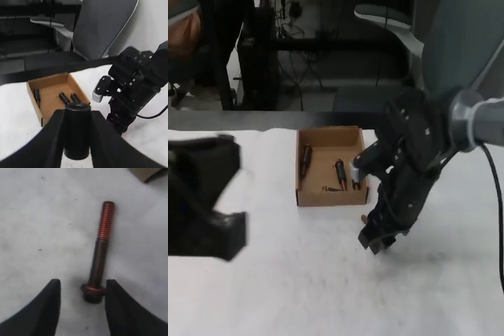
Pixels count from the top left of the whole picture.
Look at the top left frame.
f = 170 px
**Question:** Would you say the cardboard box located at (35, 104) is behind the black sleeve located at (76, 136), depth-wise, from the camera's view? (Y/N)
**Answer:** Y

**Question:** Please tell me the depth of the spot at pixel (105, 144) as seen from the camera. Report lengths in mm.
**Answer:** Around 77 mm.

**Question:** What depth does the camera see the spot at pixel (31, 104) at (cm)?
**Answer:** That's 53.2 cm.

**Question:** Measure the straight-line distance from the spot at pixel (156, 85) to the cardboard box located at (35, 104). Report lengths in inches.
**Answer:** Approximately 12.6 in.

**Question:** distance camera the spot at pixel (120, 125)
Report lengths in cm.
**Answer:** Approximately 40.1 cm.

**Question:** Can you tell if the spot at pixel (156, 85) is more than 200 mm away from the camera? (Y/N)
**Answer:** Y

